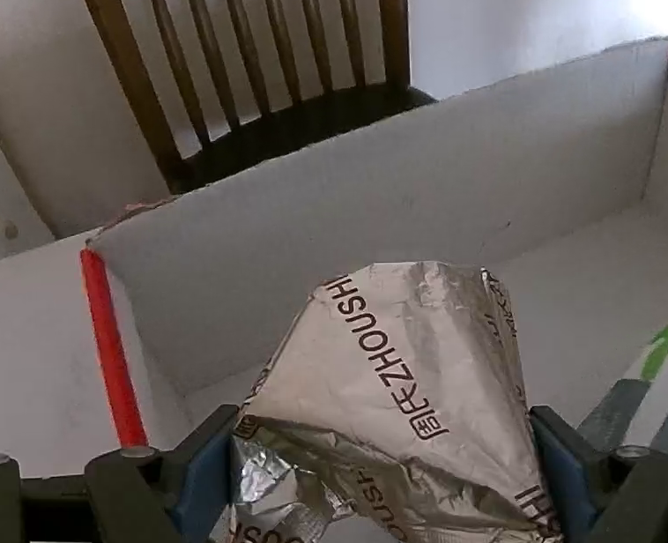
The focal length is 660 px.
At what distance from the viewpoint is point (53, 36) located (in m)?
0.896

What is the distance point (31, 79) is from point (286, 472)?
99.8 centimetres

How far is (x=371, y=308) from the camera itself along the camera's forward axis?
13.3 centimetres

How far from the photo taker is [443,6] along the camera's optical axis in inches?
40.63

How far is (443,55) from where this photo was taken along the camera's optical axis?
110.3cm

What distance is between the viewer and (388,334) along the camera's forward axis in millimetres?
129

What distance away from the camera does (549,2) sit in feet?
3.501

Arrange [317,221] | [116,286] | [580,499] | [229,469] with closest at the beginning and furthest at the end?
1. [580,499]
2. [229,469]
3. [116,286]
4. [317,221]

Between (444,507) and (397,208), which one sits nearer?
(444,507)

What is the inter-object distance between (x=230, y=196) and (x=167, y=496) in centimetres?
15.8

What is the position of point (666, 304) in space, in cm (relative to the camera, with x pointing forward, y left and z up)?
(30.4, -16.8, -1.7)

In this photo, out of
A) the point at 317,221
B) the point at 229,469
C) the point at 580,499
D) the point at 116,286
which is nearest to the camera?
the point at 580,499

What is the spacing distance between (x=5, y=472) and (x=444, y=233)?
241mm

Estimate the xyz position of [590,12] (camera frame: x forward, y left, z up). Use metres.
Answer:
(1.105, -0.476, 0.487)

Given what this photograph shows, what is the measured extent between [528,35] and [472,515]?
1.155 m

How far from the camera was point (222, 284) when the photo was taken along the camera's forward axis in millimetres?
271

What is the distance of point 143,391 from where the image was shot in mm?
208

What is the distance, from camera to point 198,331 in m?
0.285

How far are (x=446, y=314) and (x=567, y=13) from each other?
115.0cm

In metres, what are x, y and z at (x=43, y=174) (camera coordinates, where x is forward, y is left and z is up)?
(1.062, 0.507, 0.166)

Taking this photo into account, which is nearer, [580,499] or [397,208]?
[580,499]

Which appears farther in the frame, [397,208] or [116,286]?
[397,208]
